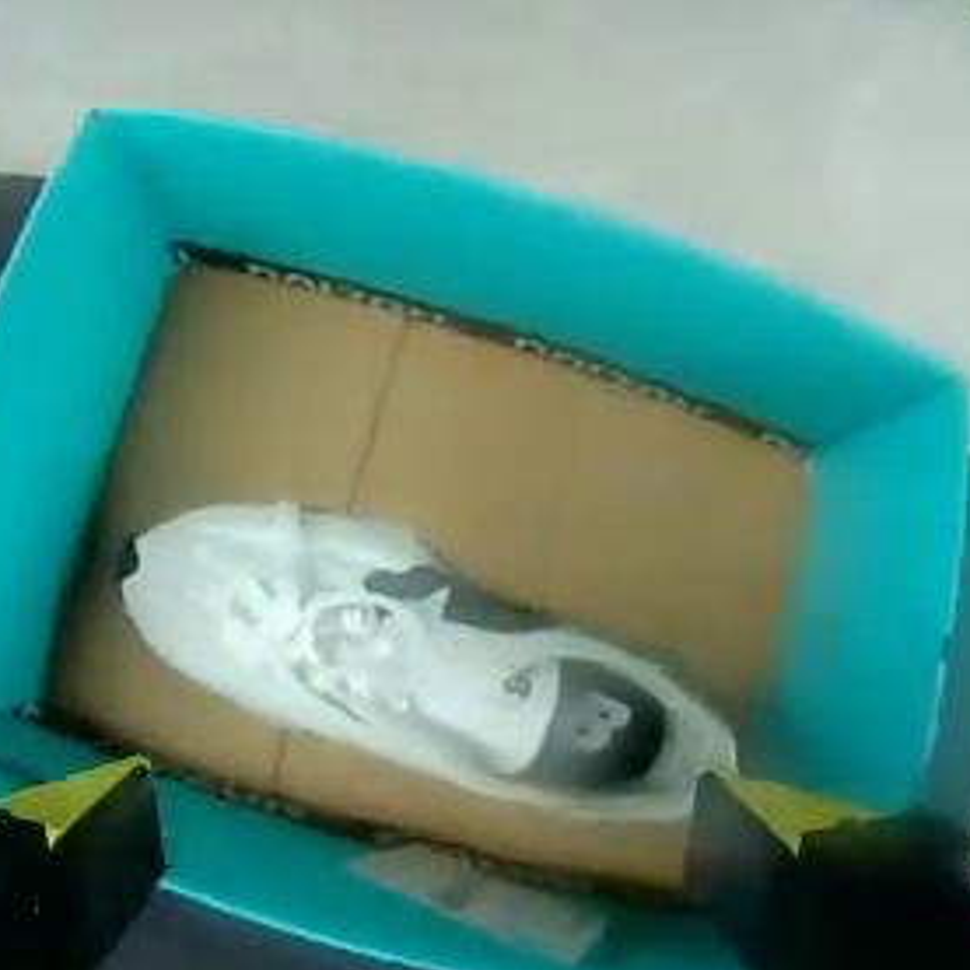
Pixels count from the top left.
If a robot misplaced the teal shoebox at 152,187 onto the shoe at 323,621's location, which direction in the image fixes it, left or right? Answer: Left
With y growing downward, would a filter keeping objects whose y is greater than the y of the shoe at 323,621 keep the teal shoebox at 152,187? Answer: No
After trading the spots of the shoe at 323,621 and the teal shoebox at 152,187, which way would the teal shoebox at 152,187 have moved in the picture, right or left? Answer: Right
